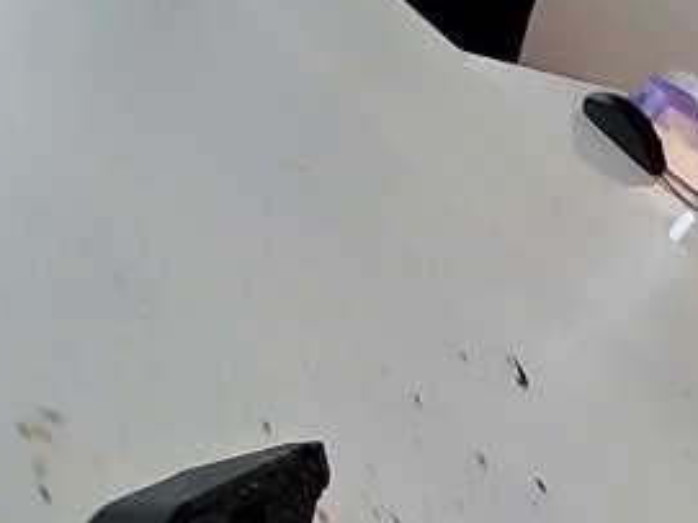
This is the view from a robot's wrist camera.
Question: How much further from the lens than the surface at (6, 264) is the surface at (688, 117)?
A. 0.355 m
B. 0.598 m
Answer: B. 0.598 m

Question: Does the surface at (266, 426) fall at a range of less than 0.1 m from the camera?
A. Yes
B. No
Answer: B. No

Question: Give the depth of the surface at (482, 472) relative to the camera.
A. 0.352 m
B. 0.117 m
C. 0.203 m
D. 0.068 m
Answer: C. 0.203 m

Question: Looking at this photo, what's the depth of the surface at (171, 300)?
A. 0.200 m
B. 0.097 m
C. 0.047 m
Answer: A. 0.200 m

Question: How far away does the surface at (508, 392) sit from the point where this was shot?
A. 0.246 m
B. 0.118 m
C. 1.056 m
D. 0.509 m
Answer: A. 0.246 m

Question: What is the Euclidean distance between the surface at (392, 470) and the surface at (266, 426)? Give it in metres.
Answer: 0.032 m.

